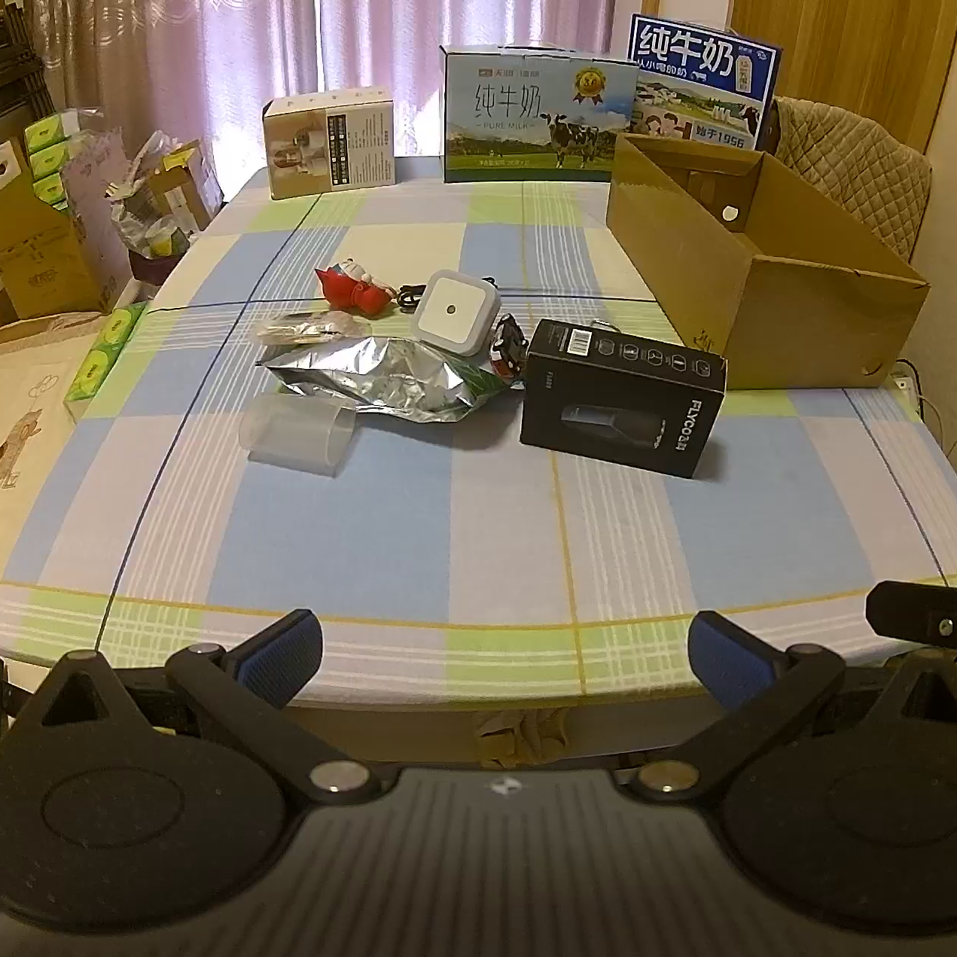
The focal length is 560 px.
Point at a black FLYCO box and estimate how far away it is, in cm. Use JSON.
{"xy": [623, 396], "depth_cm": 34.3}
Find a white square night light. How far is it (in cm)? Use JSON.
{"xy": [456, 311], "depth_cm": 44.0}
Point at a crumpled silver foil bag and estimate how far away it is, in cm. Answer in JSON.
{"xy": [387, 376], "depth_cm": 38.4}
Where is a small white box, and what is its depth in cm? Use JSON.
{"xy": [330, 143], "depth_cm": 63.5}
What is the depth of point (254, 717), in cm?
7.0
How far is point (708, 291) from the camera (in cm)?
42.6
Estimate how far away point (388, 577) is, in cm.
31.7
